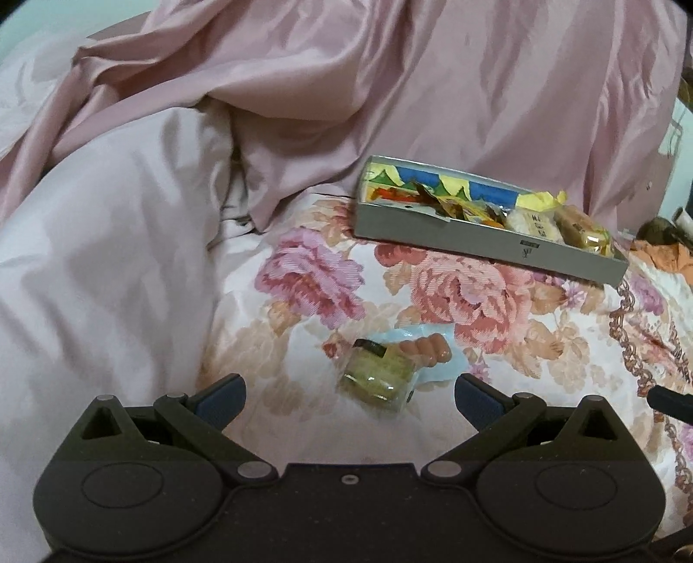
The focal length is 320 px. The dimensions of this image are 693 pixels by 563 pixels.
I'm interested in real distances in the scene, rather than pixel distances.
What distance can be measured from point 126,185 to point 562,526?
0.236 metres

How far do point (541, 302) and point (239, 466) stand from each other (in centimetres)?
37.2

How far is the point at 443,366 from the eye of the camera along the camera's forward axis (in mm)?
289

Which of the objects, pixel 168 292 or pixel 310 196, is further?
pixel 310 196

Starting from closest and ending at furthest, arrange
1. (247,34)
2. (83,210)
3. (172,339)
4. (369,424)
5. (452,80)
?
(83,210), (172,339), (369,424), (247,34), (452,80)

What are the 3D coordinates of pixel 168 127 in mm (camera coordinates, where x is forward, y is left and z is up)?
(195, 140, 131)

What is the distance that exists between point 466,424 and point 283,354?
170mm

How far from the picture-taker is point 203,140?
0.782 feet

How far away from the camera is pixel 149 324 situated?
0.166m

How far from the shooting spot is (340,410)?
0.247 metres

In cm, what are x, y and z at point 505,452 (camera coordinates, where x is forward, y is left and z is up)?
(6.5, -3.8, -3.7)

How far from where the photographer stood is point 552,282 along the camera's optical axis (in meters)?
0.325

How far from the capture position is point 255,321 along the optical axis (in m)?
0.305

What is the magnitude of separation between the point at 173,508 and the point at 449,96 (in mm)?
628

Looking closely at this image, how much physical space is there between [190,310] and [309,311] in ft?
0.369

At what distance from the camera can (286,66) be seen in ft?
0.841

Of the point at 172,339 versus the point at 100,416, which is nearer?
the point at 100,416

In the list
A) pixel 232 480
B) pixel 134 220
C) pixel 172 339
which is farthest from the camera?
pixel 172 339

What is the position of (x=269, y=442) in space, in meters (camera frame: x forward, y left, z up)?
(0.217, 0.060, -0.106)

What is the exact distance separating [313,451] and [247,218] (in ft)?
0.965

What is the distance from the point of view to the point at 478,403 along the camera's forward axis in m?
0.111

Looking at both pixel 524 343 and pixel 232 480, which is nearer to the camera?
pixel 232 480

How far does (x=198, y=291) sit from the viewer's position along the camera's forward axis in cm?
22.9
